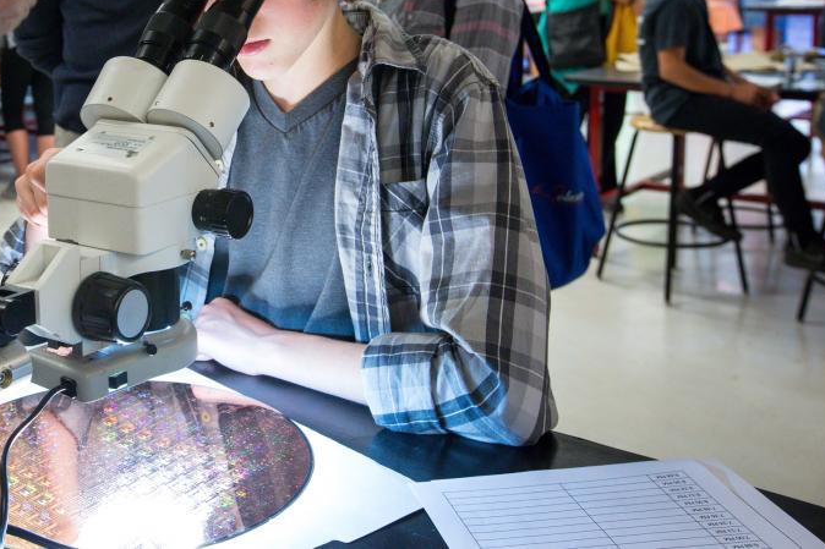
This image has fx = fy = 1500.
<question>Is distance camera to the blue tote bag smaller than 4 m?</question>
<answer>Yes.</answer>
<question>dist pixel (416, 212) to the plaid flannel shirt @ (432, 246)?</question>
<answer>0.05 m.</answer>
<question>From the camera, how far is pixel (474, 169)?</question>
<answer>1.39 m.</answer>
<question>From the camera, how far is the plaid flannel shirt @ (432, 246)?</question>
<answer>1.39 m.</answer>
<question>Could you estimate how far pixel (78, 236) is from the camera?</question>
<answer>1.06 m.</answer>
<question>How far apart, point to point, are the blue tote bag @ (546, 148) and pixel (78, 236)?</question>
<answer>1.12 m.</answer>
<question>Looking at this photo, what's the depth of pixel (135, 196)?</question>
<answer>1.03 m.</answer>
